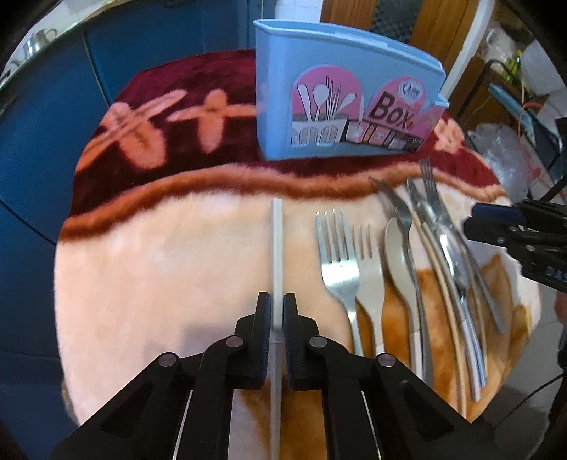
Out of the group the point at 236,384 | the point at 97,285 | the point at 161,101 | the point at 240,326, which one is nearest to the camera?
the point at 236,384

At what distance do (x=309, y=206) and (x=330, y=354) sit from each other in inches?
4.12

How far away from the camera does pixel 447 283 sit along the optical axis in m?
0.132

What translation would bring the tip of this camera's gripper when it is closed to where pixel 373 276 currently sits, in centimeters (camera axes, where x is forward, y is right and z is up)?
(0.3, 6.2, 1.2)

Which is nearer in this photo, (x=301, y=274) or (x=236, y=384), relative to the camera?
(x=236, y=384)

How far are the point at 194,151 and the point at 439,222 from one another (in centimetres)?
22.6

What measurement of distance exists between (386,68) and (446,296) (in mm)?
170

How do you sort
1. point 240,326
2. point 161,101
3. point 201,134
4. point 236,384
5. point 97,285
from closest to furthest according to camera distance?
point 236,384
point 240,326
point 97,285
point 201,134
point 161,101

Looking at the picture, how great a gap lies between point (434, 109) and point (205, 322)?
258 millimetres

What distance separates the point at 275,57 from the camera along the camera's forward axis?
0.094m

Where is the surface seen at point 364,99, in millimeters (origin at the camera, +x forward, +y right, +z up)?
(124, 62, 103)

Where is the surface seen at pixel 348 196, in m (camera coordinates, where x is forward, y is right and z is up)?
(0.157, 0.053, 0.034)

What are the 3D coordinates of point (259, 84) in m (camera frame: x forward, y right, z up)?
(0.136, -0.015, 0.121)

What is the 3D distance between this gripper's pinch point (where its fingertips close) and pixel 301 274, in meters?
0.021

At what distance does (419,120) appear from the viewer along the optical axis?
150 millimetres

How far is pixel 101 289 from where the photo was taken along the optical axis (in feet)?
0.377

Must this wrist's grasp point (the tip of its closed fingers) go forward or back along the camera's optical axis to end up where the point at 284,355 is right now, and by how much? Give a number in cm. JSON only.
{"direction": "back", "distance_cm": 1.9}

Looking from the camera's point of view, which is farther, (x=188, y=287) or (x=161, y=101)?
(x=161, y=101)

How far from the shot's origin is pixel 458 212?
0.543 feet

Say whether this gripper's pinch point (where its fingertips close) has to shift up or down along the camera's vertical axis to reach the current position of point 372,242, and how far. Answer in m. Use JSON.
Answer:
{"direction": "up", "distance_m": 0.034}

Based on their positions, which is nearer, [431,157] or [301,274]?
[301,274]

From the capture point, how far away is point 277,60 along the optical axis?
0.096 m

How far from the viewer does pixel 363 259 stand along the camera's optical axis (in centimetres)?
13.8

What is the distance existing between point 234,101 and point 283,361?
0.806 feet

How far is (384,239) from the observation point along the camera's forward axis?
146 millimetres

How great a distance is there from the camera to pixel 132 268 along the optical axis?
0.404ft

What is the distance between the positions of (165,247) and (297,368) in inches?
4.41
